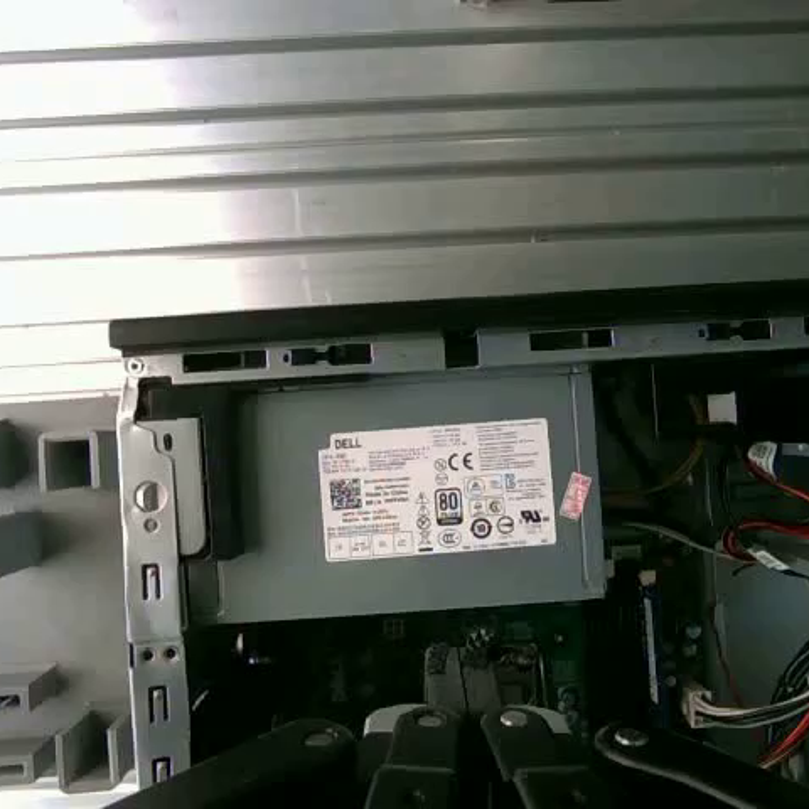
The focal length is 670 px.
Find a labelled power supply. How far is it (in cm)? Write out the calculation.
Position in the image: (401, 498)
Endpoints: (385, 379), (399, 611)
Apparent size = √((399 - 385)² + (611 - 379)²) = 232 px
True size ≈ 7.7 cm
Depth = focal length × true size / apparent size = 670 × 7.7 / 232 = 22.2 cm
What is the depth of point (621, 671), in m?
0.355
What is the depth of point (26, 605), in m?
0.368
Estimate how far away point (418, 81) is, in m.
0.387
